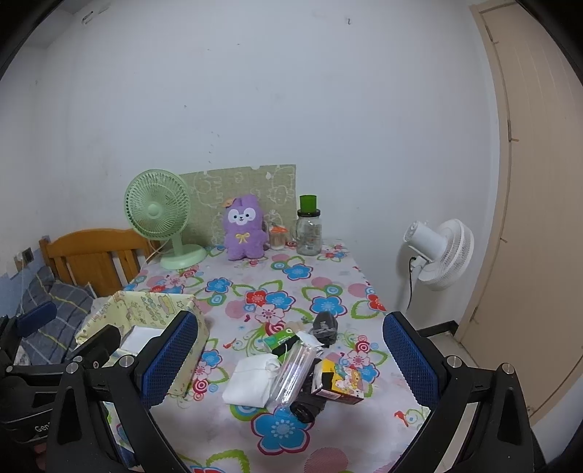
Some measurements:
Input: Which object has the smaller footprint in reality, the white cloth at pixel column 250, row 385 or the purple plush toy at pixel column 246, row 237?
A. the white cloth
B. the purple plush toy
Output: A
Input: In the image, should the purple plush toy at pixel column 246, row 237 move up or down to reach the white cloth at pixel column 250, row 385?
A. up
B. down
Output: B
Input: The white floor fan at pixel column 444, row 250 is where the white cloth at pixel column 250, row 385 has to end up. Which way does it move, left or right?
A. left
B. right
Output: B
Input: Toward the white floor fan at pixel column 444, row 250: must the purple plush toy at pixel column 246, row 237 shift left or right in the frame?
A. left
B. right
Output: B
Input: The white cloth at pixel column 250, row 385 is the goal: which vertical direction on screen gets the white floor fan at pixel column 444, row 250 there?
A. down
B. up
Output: A
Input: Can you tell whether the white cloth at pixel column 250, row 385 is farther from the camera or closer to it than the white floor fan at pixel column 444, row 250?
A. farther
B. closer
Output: B
